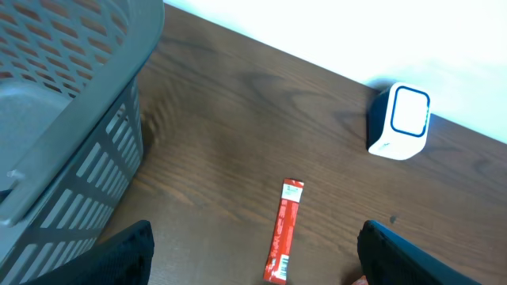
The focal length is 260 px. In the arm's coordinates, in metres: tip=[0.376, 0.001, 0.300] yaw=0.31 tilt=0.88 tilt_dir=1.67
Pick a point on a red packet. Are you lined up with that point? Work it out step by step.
Red packet: pixel (275, 272)
Spot straight below the gripper: (200, 245)
Gap right in the picture ≈ 0.112 m
Gap up in the picture ≈ -0.035 m
Picture right, in the arm's axes = (cos(yaw), sin(yaw)) = (cos(0.31), sin(0.31)) = (0.952, 0.305)
Picture up, in the arm's axes = (-sin(yaw), cos(yaw)) = (-0.305, 0.952)
Move = gap right * picture right + gap up * picture up = 0.112 * (0.952, 0.305) + (-0.035) * (-0.305, 0.952) = (0.117, 0.001) m
Goal = tip + move = (0.376, 0.001) + (0.117, 0.001) = (0.493, 0.002) m
Length of the move = sqrt(0.117^2 + 0.001^2) = 0.117 m
Lined up (within 0.02 m)? 0.117 >= 0.02, so no
